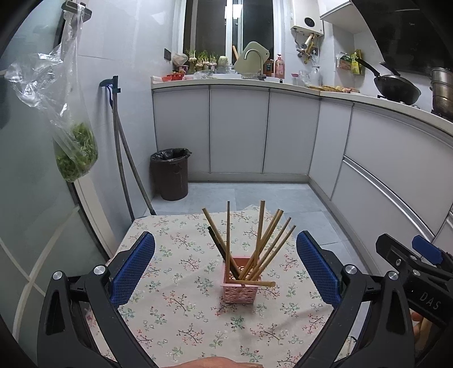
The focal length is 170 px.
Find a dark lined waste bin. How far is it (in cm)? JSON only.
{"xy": [169, 164], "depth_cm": 100.9}
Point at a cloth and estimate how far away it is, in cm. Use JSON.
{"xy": [177, 313], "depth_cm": 29.9}
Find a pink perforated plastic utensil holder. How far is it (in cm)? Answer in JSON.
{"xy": [235, 293], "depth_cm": 30.8}
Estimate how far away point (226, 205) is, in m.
1.122
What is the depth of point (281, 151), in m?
1.250
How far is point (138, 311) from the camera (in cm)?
28.4
